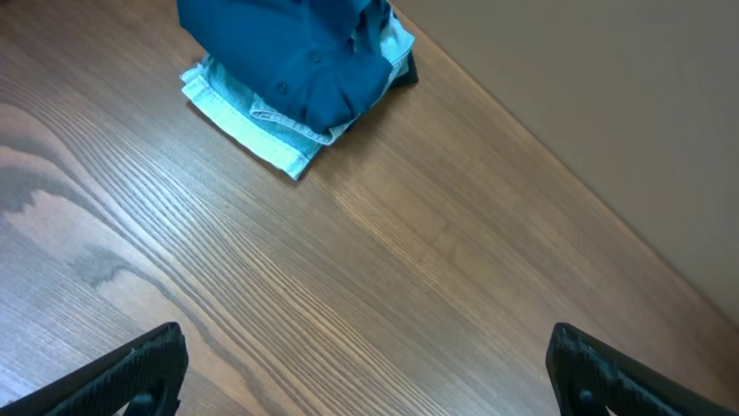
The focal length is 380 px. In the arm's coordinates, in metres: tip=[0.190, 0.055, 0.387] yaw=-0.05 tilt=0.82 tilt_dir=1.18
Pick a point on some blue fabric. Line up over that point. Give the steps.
Blue fabric: pixel (281, 41)
Going straight down, the gripper lands at: (256, 329)
Offset right in the image ≈ -0.012 m, after correcting for the viewing angle (in raw pixels, the point is right of the landing spot)
Offset up in the image ≈ 0.331 m
Image right, in the arm's axes = (cos(yaw), sin(yaw)) = (cos(-0.05), sin(-0.05)) = (0.999, -0.050)
Image up, in the arm's axes = (-sin(yaw), cos(yaw)) = (0.050, 0.999)
Move = offset right × image right + offset up × image up = -0.012 × (0.999, -0.050) + 0.331 × (0.050, 0.999) = (0.005, 0.331) m
New position = tip + move = (0.190, 0.055) + (0.005, 0.331) = (0.195, 0.386) m
Length of the move = √(0.005² + 0.331²) = 0.331 m
Lined up already (within 0.02 m)? 0.331 ≥ 0.02, so no
